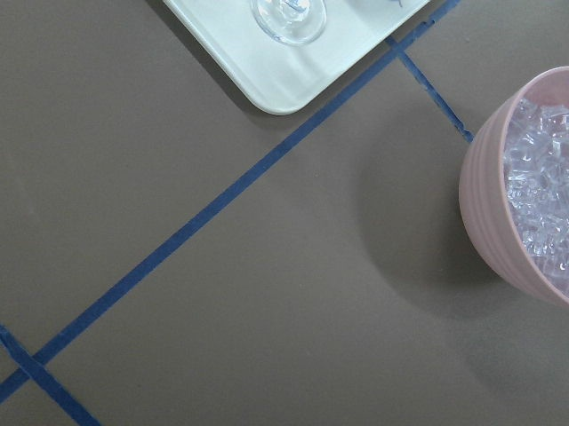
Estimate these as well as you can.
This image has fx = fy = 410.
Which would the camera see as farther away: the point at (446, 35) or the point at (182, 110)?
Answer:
point at (446, 35)
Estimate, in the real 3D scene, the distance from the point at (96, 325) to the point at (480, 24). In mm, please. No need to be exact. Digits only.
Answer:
463
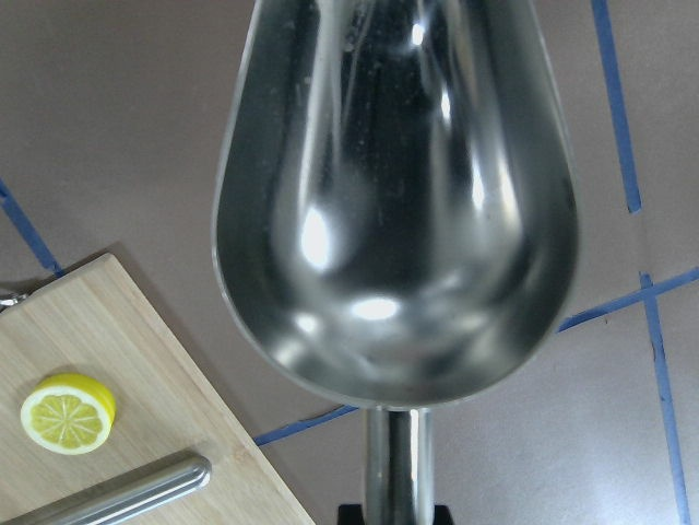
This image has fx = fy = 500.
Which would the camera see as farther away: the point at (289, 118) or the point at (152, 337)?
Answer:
point at (152, 337)
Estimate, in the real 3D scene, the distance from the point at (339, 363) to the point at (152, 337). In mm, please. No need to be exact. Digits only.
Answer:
257
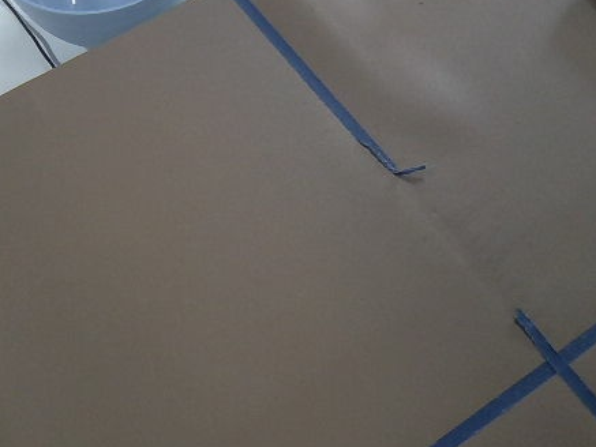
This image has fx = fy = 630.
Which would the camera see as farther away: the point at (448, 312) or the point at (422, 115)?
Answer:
point at (422, 115)
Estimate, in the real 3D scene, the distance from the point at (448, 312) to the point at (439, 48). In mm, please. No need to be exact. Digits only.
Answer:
222
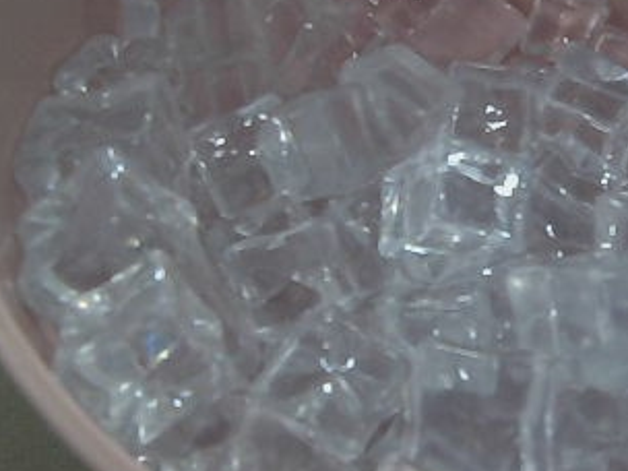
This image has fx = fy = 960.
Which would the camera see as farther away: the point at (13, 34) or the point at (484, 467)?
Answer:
point at (13, 34)
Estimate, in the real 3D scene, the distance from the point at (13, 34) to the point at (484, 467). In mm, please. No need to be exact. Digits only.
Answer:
104
